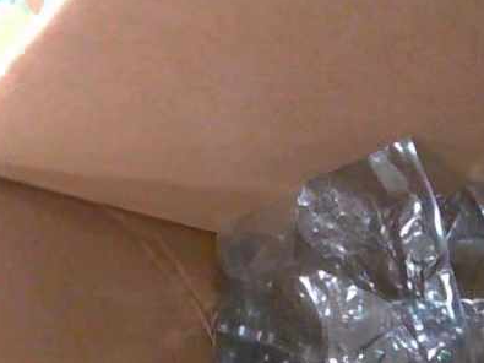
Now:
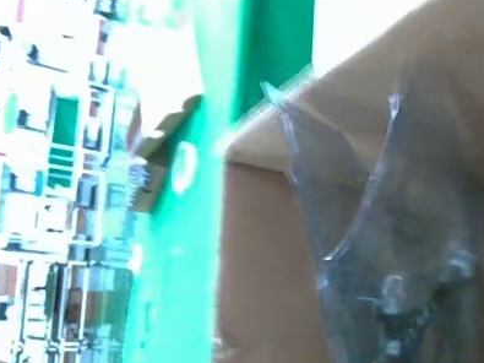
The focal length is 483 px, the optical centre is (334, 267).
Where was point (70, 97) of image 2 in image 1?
out of view
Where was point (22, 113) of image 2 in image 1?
out of view
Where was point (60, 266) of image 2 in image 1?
out of view
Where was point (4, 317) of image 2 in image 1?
out of view
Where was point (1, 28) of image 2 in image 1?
out of view
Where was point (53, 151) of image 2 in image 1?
out of view
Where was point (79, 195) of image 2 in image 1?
out of view
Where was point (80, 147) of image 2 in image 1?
out of view
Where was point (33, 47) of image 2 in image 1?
out of view
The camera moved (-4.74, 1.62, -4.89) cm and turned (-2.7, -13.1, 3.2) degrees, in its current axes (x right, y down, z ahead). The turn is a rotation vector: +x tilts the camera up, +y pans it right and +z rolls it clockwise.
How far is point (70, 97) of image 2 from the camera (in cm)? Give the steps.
Same point in image 1: out of view, so can't triangulate
Depth ≈ 603.2 cm
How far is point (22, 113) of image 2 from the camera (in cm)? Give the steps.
Same point in image 1: out of view, so can't triangulate
Depth ≈ 575.8 cm
